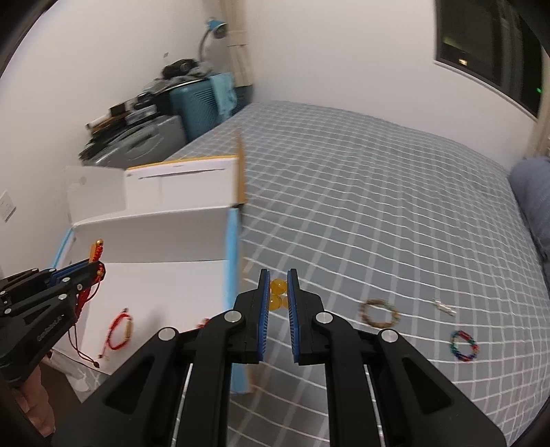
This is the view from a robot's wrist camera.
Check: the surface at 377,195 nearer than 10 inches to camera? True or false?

false

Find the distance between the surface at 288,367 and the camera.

23.4 centimetres

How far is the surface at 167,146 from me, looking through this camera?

76.0 centimetres

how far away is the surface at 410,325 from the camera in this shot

26.2 centimetres

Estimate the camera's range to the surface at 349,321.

28.0 centimetres

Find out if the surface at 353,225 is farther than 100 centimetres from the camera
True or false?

false

